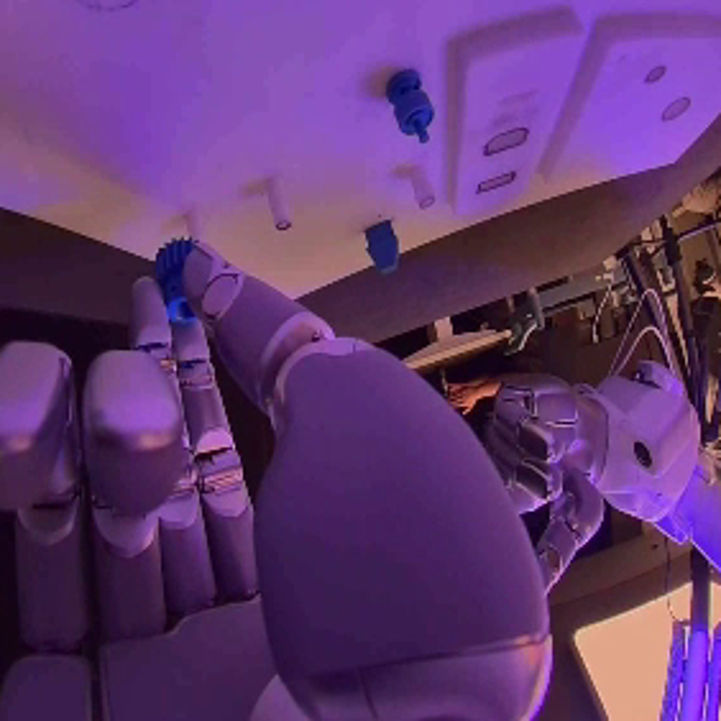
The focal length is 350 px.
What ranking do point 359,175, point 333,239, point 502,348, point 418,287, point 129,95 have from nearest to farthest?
1. point 129,95
2. point 359,175
3. point 333,239
4. point 418,287
5. point 502,348

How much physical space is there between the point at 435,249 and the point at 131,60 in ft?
0.872

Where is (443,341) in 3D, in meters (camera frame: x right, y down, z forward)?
(0.396, -0.075, 1.647)

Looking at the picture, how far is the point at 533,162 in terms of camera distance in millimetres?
180

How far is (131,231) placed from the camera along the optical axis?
0.133 metres

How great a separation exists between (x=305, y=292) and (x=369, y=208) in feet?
0.371

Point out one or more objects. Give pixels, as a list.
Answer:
- small blue toothed gear [175, 262]

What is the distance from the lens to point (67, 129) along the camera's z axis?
0.073m

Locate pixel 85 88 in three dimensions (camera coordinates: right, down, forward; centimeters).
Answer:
(-7.3, -6.6, 6.6)

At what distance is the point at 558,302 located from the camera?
130.1 cm

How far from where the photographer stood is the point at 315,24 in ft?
0.278

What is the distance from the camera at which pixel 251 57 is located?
8.7 cm

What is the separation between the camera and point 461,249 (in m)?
0.322

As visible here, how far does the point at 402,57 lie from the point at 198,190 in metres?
0.092

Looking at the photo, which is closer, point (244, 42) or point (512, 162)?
point (244, 42)

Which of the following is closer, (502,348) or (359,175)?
(359,175)

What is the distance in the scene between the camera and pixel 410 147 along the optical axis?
0.513 feet

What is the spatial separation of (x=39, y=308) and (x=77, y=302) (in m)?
0.027
